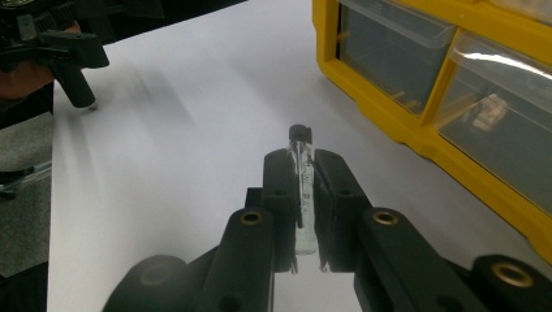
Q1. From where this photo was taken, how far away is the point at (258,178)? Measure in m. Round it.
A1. About 0.24 m.

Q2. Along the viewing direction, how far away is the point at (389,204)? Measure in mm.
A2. Its depth is about 214 mm.

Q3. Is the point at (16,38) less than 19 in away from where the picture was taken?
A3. Yes

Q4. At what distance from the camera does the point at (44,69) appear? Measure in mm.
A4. Roughly 289 mm from the viewpoint.

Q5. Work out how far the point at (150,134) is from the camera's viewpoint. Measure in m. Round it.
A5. Looks like 0.29 m.

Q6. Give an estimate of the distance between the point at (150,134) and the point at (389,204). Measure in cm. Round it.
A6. Straight line: 24 cm.

